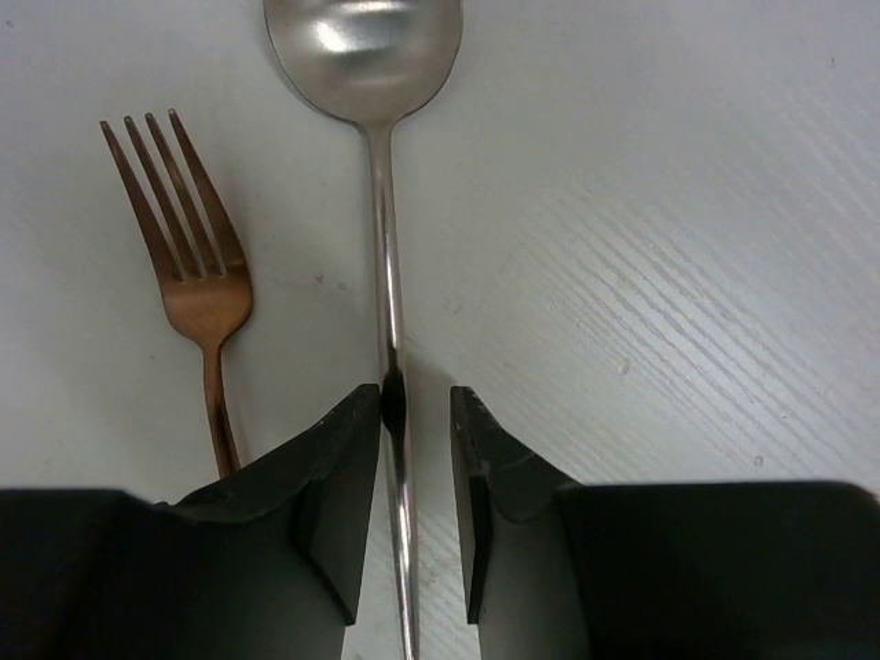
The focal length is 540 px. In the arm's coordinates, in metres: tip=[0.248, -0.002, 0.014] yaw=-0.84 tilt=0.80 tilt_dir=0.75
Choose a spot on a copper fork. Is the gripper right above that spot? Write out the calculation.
Copper fork: pixel (206, 289)
Spot straight below the gripper: (423, 391)
Offset right in the picture: about -0.060 m
Offset up in the picture: about 0.029 m
Picture right, in the arm's axes = (cos(yaw), sin(yaw)) = (cos(-0.84), sin(-0.84)) = (0.667, -0.745)
Picture up, in the arm's axes = (-sin(yaw), cos(yaw)) = (0.745, 0.667)
Move = offset right * picture right + offset up * picture up = -0.060 * (0.667, -0.745) + 0.029 * (0.745, 0.667) = (-0.018, 0.064) m
Target = tip + move = (0.248, -0.002) + (-0.018, 0.064) = (0.230, 0.062) m
Length of the move = sqrt((-0.018)^2 + 0.064^2) = 0.066 m
Lined up (within 0.02 m)? 0.066 >= 0.02, so no
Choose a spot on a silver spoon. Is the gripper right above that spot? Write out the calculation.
Silver spoon: pixel (367, 61)
Spot straight below the gripper: (423, 391)
Offset right in the picture: about -0.013 m
Offset up in the picture: about 0.087 m
Picture right, in the arm's axes = (cos(yaw), sin(yaw)) = (cos(-0.84), sin(-0.84)) = (0.667, -0.745)
Picture up, in the arm's axes = (-sin(yaw), cos(yaw)) = (0.745, 0.667)
Move = offset right * picture right + offset up * picture up = -0.013 * (0.667, -0.745) + 0.087 * (0.745, 0.667) = (0.056, 0.068) m
Target = tip + move = (0.248, -0.002) + (0.056, 0.068) = (0.304, 0.066) m
Length of the move = sqrt(0.056^2 + 0.068^2) = 0.088 m
Lined up (within 0.02 m)? 0.088 >= 0.02, so no
